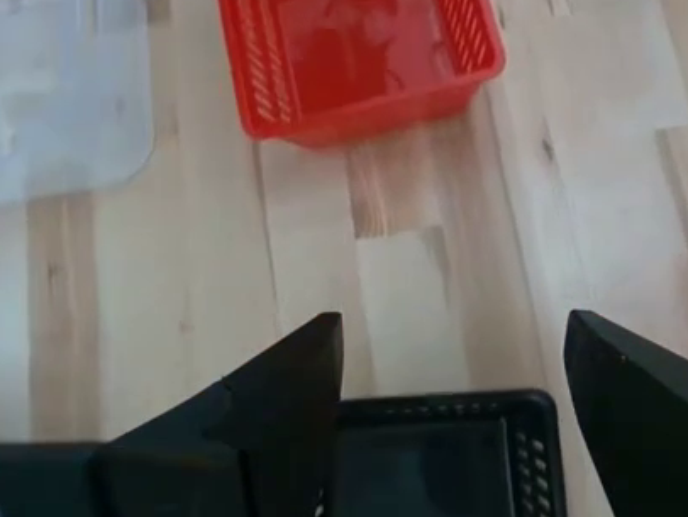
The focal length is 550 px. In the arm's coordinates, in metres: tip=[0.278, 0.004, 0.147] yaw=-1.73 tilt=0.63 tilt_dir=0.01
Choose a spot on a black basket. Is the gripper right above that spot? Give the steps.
Black basket: pixel (449, 473)
Where the gripper would land: (468, 368)
Gap right in the image ≈ -0.009 m
Gap up in the image ≈ -0.047 m
Image right, in the arm's axes = (cos(yaw), sin(yaw)) = (cos(-1.73), sin(-1.73)) = (-0.159, -0.987)
Image up, in the arm's axes = (-sin(yaw), cos(yaw)) = (0.987, -0.159)
Move = gap right × image right + gap up × image up = -0.009 × (-0.159, -0.987) + (-0.047) × (0.987, -0.159) = (-0.045, 0.016) m
Goal = tip + move = (0.278, 0.004) + (-0.045, 0.016) = (0.233, 0.020) m
Length of the move = √((-0.045)² + 0.016²) = 0.048 m
Lined up (within 0.02 m)? 0.048 ≥ 0.02, so no
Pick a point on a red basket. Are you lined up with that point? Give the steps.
Red basket: pixel (361, 36)
Where the gripper would land: (468, 368)
Gap right in the image ≈ -0.052 m
Gap up in the image ≈ 0.174 m
Image right, in the arm's axes = (cos(yaw), sin(yaw)) = (cos(-1.73), sin(-1.73)) = (-0.159, -0.987)
Image up, in the arm's axes = (-sin(yaw), cos(yaw)) = (0.987, -0.159)
Move = gap right × image right + gap up × image up = -0.052 × (-0.159, -0.987) + 0.174 × (0.987, -0.159) = (0.180, 0.024) m
Goal = tip + move = (0.278, 0.004) + (0.180, 0.024) = (0.458, 0.028) m
Length of the move = √(0.180² + 0.024²) = 0.182 m
Lined up (within 0.02 m)? 0.182 ≥ 0.02, so no
